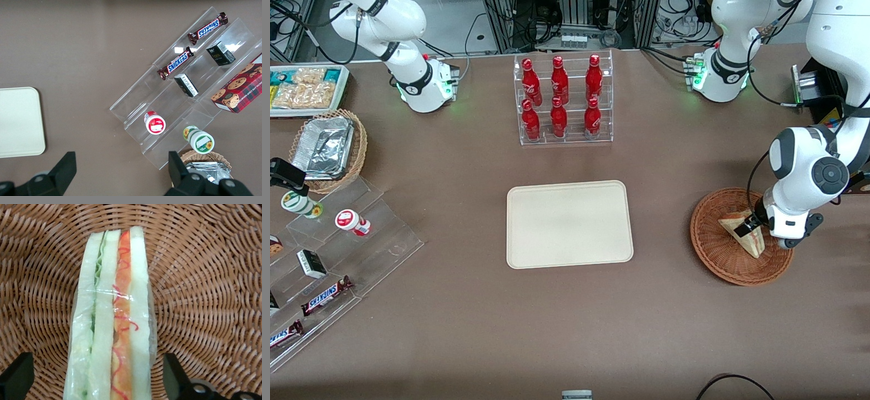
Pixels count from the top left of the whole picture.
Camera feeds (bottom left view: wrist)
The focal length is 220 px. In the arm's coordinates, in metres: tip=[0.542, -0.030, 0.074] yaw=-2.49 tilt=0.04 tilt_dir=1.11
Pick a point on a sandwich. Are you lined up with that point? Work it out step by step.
Sandwich: at (112, 339)
Spot straight below the gripper: (100, 356)
Gap right in the image ~ 0.011 m
Gap up in the image ~ 0.024 m
Image right, in the arm's axes = (cos(yaw), sin(yaw)) = (cos(-2.49), sin(-2.49)) = (-0.795, -0.606)
Image up, in the arm's axes = (-sin(yaw), cos(yaw)) = (0.606, -0.795)
Move = gap right * image right + gap up * image up = 0.011 * (-0.795, -0.606) + 0.024 * (0.606, -0.795) = (0.006, -0.026) m
New position = tip + move = (0.542, -0.030) + (0.006, -0.026) = (0.548, -0.056) m
Distance to move = sqrt(0.006**2 + (-0.026)**2) = 0.027 m
Lined up (within 0.02 m)? 0.027 >= 0.02, so no
